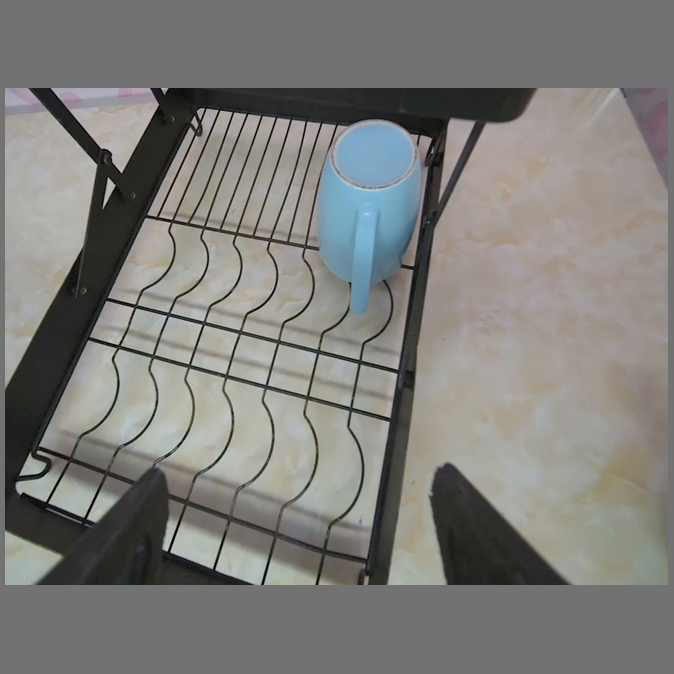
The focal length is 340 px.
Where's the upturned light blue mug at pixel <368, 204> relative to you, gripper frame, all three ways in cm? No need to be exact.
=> Head 5 cm right, 3 cm up and 16 cm forward.
